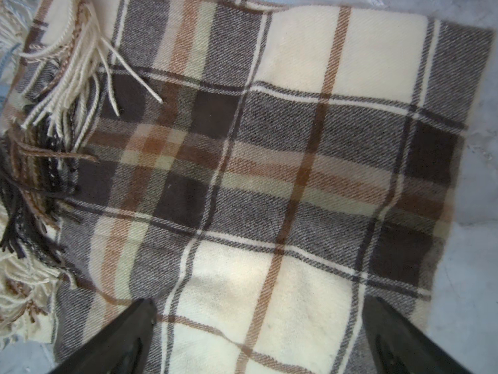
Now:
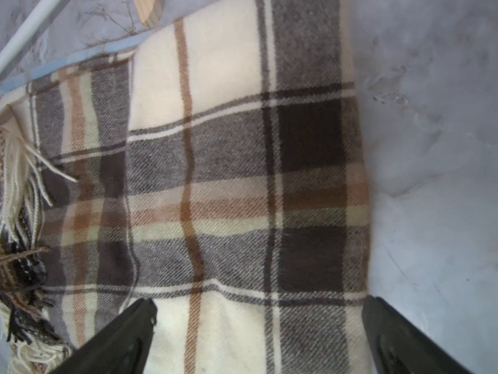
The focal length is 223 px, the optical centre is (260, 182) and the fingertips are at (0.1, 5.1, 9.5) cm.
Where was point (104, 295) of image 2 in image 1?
[157, 229]
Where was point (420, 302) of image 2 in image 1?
[458, 311]
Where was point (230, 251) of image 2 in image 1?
[325, 226]
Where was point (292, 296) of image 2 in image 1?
[378, 279]
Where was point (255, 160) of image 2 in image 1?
[388, 157]
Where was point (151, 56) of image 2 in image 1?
[305, 23]
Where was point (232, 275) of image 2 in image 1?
[321, 247]
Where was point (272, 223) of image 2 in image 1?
[375, 214]
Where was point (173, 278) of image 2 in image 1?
[258, 233]
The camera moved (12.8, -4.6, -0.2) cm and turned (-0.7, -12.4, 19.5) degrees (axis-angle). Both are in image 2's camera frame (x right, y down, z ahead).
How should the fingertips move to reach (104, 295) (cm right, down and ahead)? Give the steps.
Same point in image 1: (157, 229)
Lens distortion: small
Without the rotation = (157, 229) rotated by (0.7, 12.4, -19.5) degrees = (230, 245)
Disparity in x = 230 - 104 = 126 px
Pixels from centre = 230 - 260 = -30 px
Depth = (focal length × move right - pixels from centre × move ahead) / disparity = (223 × 12.8 - (-30) × (-0.2)) / 126 = (2854.4 - 6) / 126 = 2848.4 / 126 = 22.6 cm
Right of the camera ≈ -15.9 cm
Down from the camera ≈ 10.7 cm
From the fingertips = (right, down, depth) - fingertips = (-15.9, 10.7, 22.6) - (0.1, 5.1, 9.5) = (-16.0, 5.6, 13.1) cm
Is that point where the fingertips would close? no
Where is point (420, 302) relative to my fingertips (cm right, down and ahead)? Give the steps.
Same point in image 1: (458, 311)
Lens distortion: small
Without the rotation = (458, 311) rotated by (0.7, 12.4, -19.5) degrees = (611, 241)
Disparity in x = 611 - 420 = 191 px
Pixels from centre = 611 - 260 = 351 px
Depth = (focal length × move right - pixels from centre × move ahead) / disparity = (223 × 12.8 - 351 × (-0.2)) / 191 = (2854.4 - (-70.2)) / 191 = 2924.6 / 191 = 15.3 cm
Right of the camera ≈ 11.0 cm
Down from the camera ≈ 7.7 cm
From the fingertips = (right, down, depth) - fingertips = (11.0, 7.7, 15.3) - (0.1, 5.1, 9.5) = (10.9, 2.6, 5.8) cm
Is that point where the fingertips would close? no
